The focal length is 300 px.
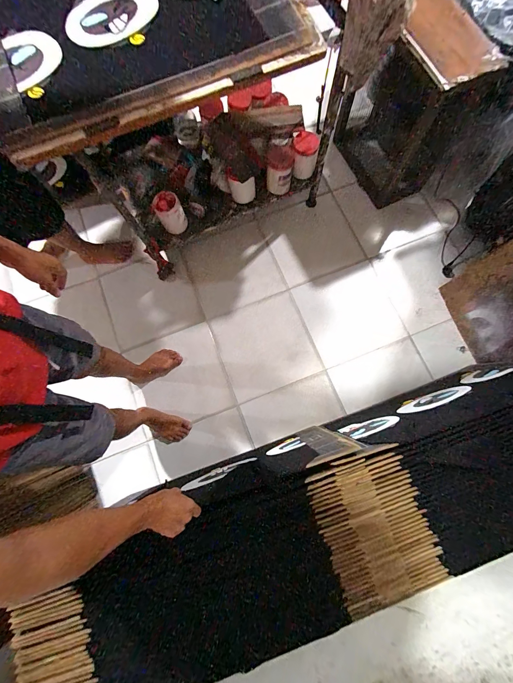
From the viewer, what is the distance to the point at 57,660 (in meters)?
0.590

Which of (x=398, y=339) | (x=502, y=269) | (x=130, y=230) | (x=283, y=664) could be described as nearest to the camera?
(x=283, y=664)

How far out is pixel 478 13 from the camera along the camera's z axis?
1.001 metres

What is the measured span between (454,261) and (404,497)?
1.162 meters

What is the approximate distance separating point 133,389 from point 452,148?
1.813m

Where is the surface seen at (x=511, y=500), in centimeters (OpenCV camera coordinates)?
(53.7, 33.5, 63.5)

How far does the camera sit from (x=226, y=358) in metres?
1.343

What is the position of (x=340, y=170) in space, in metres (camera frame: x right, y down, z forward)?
(0.437, -0.892, 1.575)

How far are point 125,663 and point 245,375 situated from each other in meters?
0.899

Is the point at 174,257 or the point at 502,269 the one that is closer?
the point at 502,269

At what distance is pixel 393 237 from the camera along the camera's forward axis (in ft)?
4.825

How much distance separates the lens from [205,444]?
124.0cm

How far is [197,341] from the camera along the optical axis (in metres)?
1.366

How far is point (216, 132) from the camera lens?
1.253m

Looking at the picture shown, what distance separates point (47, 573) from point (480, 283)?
1480mm

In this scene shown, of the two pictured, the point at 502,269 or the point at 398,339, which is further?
the point at 398,339

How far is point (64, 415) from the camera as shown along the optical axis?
57.1cm

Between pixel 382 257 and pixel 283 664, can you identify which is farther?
pixel 382 257

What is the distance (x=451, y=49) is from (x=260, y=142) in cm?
66.6

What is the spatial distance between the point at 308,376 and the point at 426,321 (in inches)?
23.31

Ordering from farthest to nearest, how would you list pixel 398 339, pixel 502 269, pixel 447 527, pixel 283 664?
pixel 398 339 → pixel 502 269 → pixel 447 527 → pixel 283 664

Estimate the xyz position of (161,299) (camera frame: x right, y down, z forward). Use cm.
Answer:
(-45.2, -20.1, 144.1)

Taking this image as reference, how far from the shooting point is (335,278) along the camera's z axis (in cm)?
139.9
